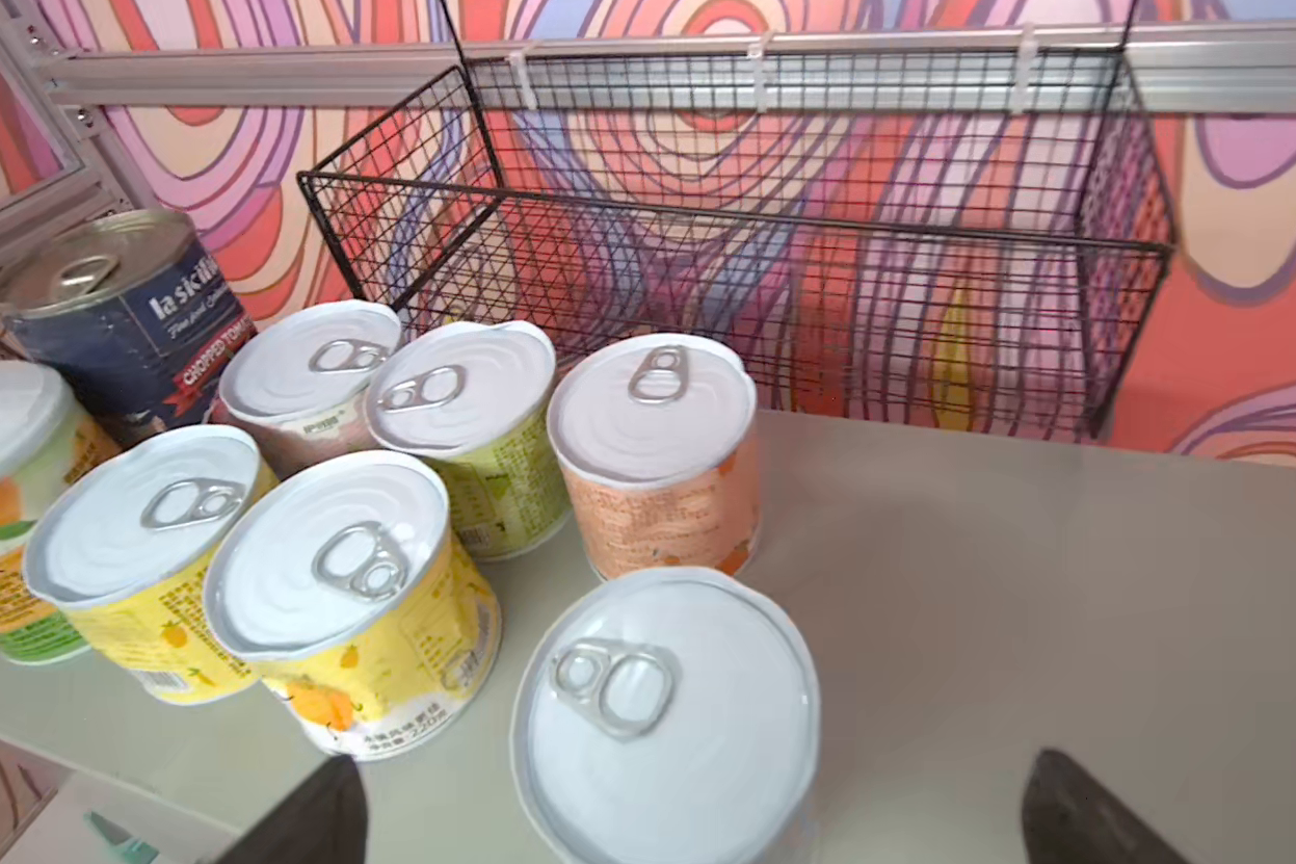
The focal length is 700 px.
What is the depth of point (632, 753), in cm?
16.3
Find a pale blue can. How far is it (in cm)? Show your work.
Pixel: (664, 745)
Opposite edges: (514, 763), (815, 779)
Size in pixels = √((815 − 514)² + (779 − 763)²) = 301 px
Physical size ≈ 7.0 cm
Depth = focal length × physical size ÷ size in pixels = 700 × 7.0 ÷ 301 = 16.3 cm
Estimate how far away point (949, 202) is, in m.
0.44
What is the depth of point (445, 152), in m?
0.54
